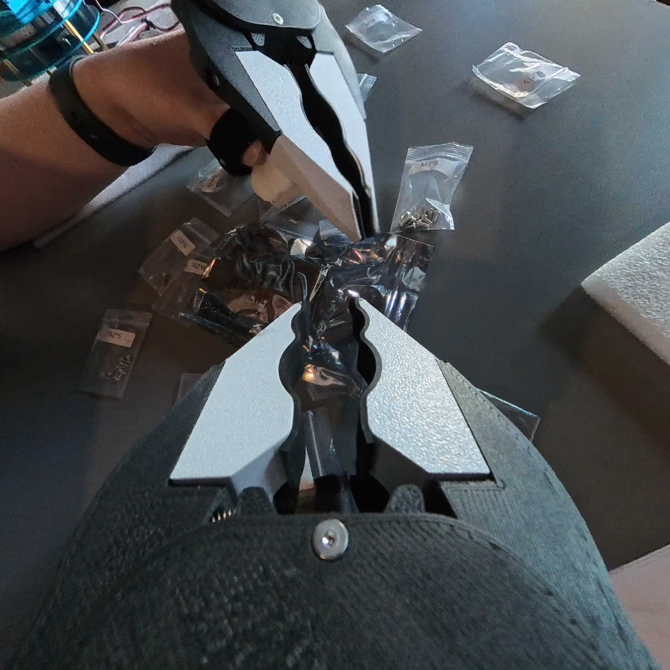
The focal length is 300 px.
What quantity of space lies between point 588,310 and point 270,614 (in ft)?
0.603

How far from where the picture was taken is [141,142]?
0.211 meters

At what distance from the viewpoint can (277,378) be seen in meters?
0.089

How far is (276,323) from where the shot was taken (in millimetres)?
115

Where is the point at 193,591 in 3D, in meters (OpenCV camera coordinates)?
(-0.021, 0.038, 0.045)

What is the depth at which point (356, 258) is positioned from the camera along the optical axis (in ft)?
0.579

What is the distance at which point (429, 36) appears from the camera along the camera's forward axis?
0.250 metres

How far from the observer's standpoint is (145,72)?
0.575ft

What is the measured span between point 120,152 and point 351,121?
17.1 cm

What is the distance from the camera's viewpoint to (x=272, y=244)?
0.625 feet

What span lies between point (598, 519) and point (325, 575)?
141 millimetres

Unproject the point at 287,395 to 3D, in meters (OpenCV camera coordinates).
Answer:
(-0.013, 0.017, 0.083)

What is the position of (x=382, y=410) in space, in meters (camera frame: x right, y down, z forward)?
(0.012, 0.020, 0.079)

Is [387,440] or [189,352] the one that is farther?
[189,352]

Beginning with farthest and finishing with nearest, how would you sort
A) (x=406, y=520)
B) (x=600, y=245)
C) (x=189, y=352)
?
(x=189, y=352), (x=600, y=245), (x=406, y=520)

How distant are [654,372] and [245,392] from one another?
0.587ft

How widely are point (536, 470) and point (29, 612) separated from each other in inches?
10.39

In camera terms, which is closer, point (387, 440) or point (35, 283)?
point (387, 440)

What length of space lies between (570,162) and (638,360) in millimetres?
125

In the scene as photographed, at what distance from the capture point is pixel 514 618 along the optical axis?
4.3cm

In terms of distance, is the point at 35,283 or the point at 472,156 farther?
the point at 35,283

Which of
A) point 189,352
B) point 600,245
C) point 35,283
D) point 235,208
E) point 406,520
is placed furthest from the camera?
point 35,283

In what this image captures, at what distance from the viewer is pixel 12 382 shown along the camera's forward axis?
227mm
